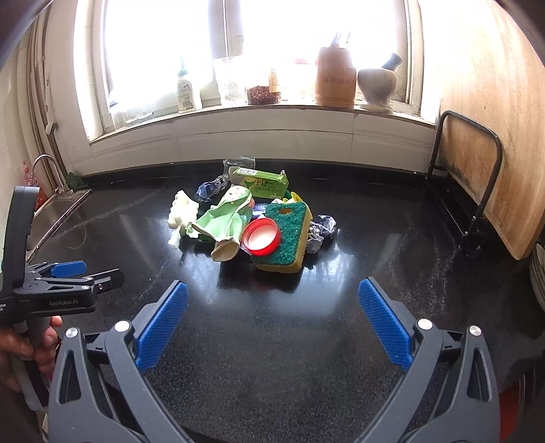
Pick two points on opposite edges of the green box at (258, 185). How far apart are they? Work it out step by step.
Real span: about 5.6 cm
Opposite edges: (257, 197), (260, 170)
Apparent span = sqrt((260 - 257)^2 + (197 - 170)^2) = 27 px
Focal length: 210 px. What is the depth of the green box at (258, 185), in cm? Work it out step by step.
Distance = focal length * real span / apparent span = 210 * 5.6 / 27 = 43.6 cm
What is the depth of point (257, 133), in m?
0.46
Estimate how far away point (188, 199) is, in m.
0.37
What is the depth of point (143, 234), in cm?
36.3
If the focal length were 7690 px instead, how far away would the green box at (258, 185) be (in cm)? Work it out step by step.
Distance = focal length * real span / apparent span = 7690 * 5.6 / 27 = 1595.0 cm
